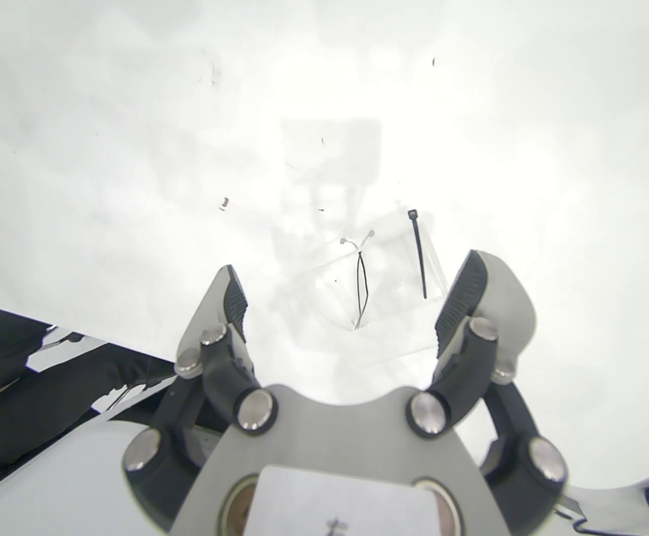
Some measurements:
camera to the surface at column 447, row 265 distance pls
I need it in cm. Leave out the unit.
18
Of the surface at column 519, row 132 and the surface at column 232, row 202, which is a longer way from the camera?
surface at column 232, row 202
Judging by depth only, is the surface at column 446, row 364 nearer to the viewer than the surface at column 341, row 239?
Yes
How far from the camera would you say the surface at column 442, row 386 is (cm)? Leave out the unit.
6
